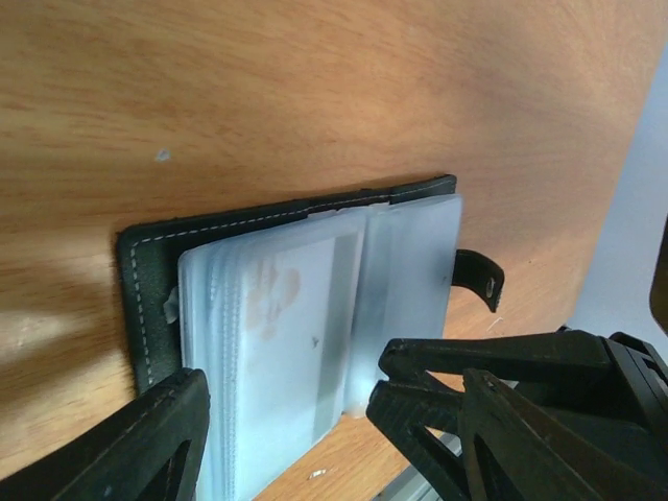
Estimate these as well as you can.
Input: How much farther into the scene does the point at (379, 103) lie than the point at (26, 41)?
A. 2.2 cm
B. 4.1 cm
C. 7.4 cm
Output: C
Input: How much farther into the scene does the top sleeve at (277, 314) lie than the point at (482, 472)?
A. 5.1 cm
B. 3.6 cm
Output: B
Input: How much farther into the scene does the point at (366, 299) lie than the point at (194, 77)?
A. 12.2 cm
B. 1.7 cm
C. 6.4 cm
D. 3.3 cm
Output: C
Input: How much farther into the scene does the point at (323, 142) lie than the point at (149, 321)?
A. 2.9 cm
B. 15.8 cm
C. 9.0 cm
D. 5.2 cm
Output: A
